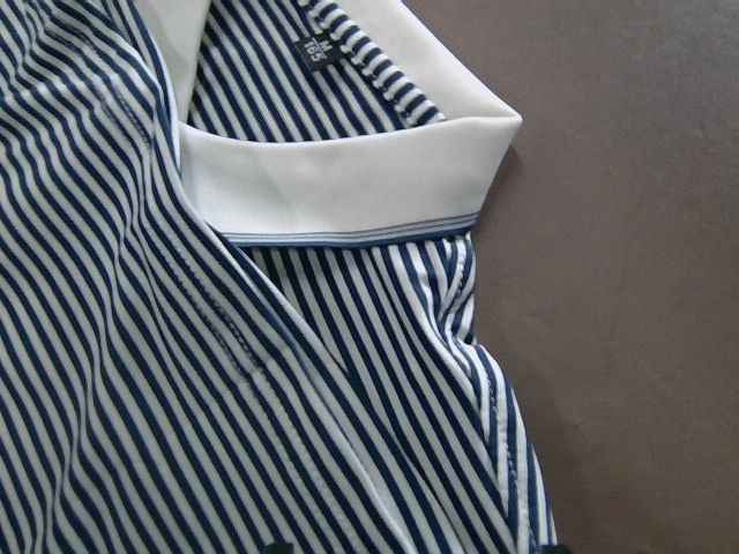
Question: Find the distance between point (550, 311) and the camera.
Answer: 7.0 inches

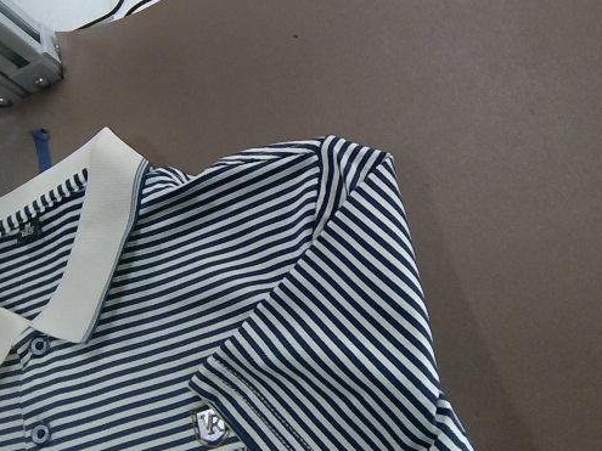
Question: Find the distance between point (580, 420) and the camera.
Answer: 9.2 inches

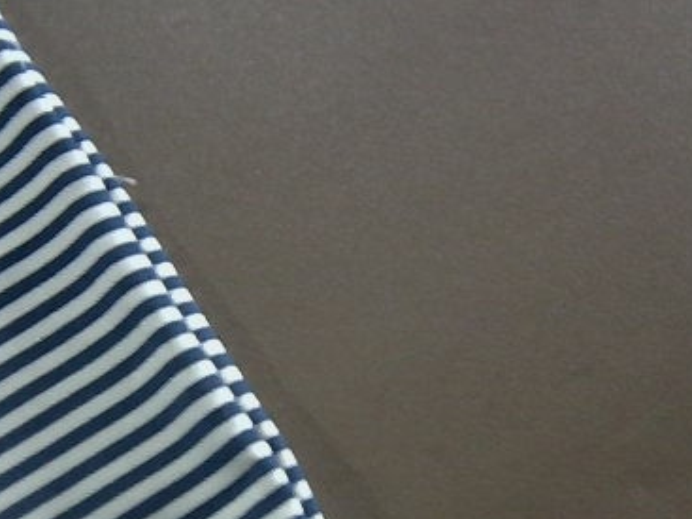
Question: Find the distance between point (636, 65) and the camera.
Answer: 7.1 inches

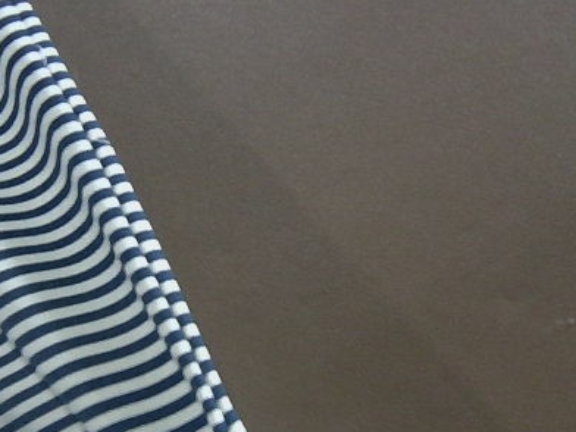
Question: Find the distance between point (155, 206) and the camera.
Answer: 8.4 inches

